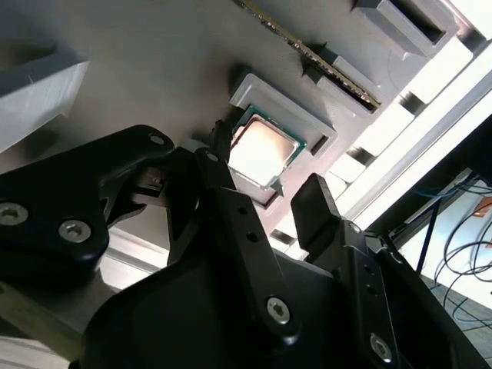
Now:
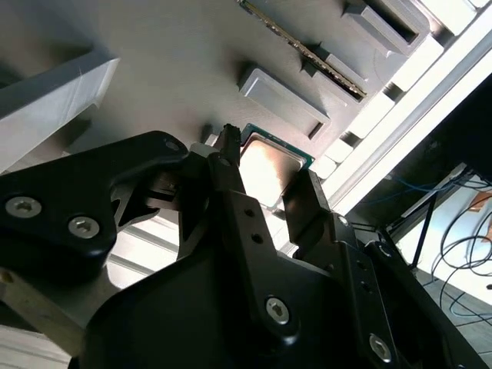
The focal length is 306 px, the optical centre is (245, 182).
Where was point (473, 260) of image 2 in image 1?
[477, 266]
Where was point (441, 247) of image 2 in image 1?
[445, 253]
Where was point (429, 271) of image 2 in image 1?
[432, 277]
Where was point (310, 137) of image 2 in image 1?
[313, 153]
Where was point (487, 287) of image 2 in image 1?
[490, 293]
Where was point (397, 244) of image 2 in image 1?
[399, 250]
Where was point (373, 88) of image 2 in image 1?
[386, 95]
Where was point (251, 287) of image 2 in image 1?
on the gripper
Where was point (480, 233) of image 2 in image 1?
[484, 238]
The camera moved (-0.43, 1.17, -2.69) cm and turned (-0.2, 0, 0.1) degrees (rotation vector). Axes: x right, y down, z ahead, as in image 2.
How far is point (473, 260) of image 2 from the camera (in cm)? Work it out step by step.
In image 1: (477, 266)
Lens distortion: small
Corrected for the turn = (477, 266) rotated by (0.2, 0, -0.1) degrees = (477, 264)
Shift in x = 477 - 473 = 4 px, too small to triangulate
Depth by eye: about 134.1 cm
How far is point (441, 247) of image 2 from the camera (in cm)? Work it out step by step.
In image 1: (445, 253)
Lens distortion: small
Corrected for the turn = (445, 253) rotated by (0.2, 0, -0.1) degrees = (445, 252)
Shift in y = 252 - 247 = 5 px, too small to triangulate
Depth by eye: about 128.6 cm
